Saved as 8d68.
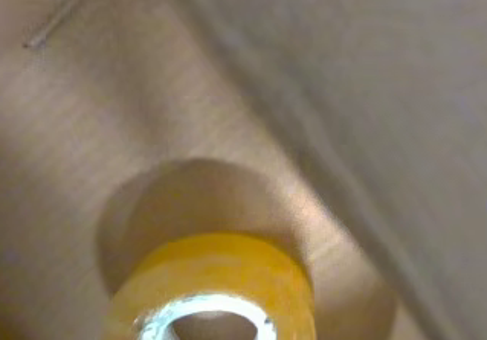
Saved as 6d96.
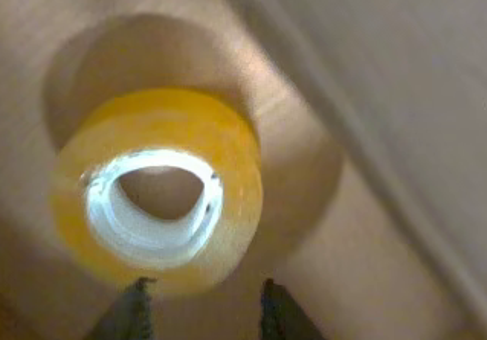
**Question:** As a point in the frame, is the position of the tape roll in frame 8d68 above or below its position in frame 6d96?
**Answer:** Below

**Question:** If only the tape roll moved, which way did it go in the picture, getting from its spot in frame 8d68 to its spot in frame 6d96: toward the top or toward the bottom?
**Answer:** Toward the top

